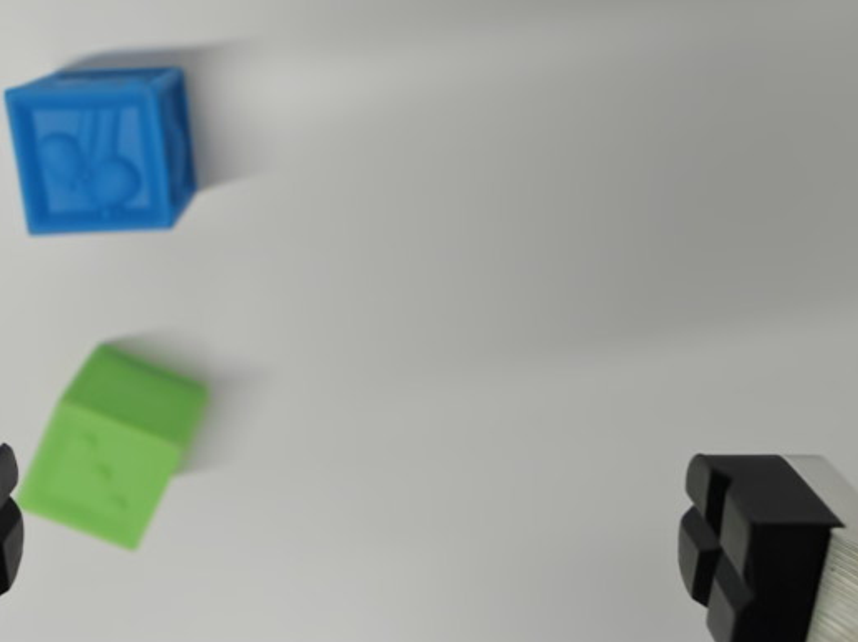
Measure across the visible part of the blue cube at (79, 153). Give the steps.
Actual size ≈ 6.7 cm
Edges: (17, 161), (189, 140)
Apparent size = √((189 - 17)² + (161 - 140)²) = 173 px
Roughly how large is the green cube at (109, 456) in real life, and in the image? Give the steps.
Actual size ≈ 7.4 cm
Edges: (77, 529), (150, 365)
Apparent size = √((150 - 77)² + (529 - 365)²) = 180 px
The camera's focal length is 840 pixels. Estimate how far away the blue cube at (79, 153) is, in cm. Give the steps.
Distance = focal length × actual size / apparent size = 840 × 6.7 / 173 = 32.5 cm
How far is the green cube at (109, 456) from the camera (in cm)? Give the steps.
Distance = focal length × actual size / apparent size = 840 × 7.4 / 180 = 34.5 cm
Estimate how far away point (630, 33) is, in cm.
34.4
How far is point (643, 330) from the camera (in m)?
0.386
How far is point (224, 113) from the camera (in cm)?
35.2
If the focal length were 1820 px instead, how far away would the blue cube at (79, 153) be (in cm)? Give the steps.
Distance = focal length × actual size / apparent size = 1820 × 6.7 / 173 = 70.5 cm
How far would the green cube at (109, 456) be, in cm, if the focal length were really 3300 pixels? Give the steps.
Distance = focal length × actual size / apparent size = 3300 × 7.4 / 180 = 135.7 cm
